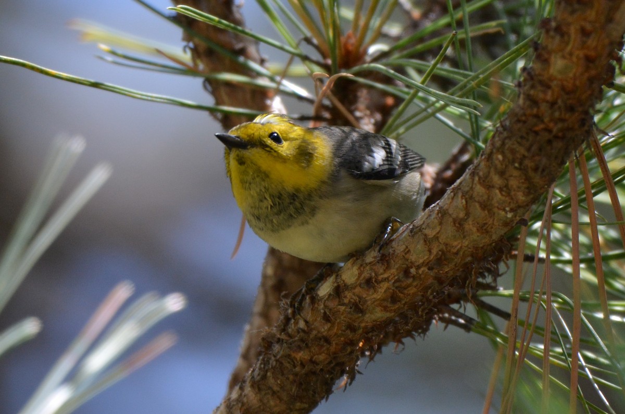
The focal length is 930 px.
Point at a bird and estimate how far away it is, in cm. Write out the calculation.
Location: (320, 184)
Edges: (226, 167), (421, 203)
Span in the image = sqrt((421 - 226)^2 + (203 - 167)^2) = 198 px
Physical span: about 7.4 cm
Distance from the camera = focal length * physical span / span in the image = 930 * 7.4 / 198 = 34.8 cm
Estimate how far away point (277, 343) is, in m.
0.31
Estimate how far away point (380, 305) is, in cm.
28.1
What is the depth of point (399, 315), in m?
0.28
